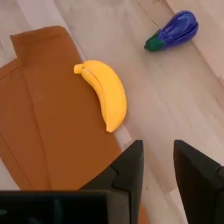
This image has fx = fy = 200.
offset fingertips→the eggplant located at (173, 30), gripper frame, all three axes
(in centimeters)

right 3 / up 6 / forward 18

Is the banana located at (104, 93) leftward or rightward of the gripper?

left

Would the gripper still be short of the cloth located at (37, 118) after advancing 20 cm in the direction it points? Answer yes or no.

no

Please estimate how far the banana located at (104, 93) lies ahead of the gripper tips along its pointing axis. (in centimeters) Just the number.

14

Right or left: which way to slide the gripper toward the cloth located at (37, 118)?

left

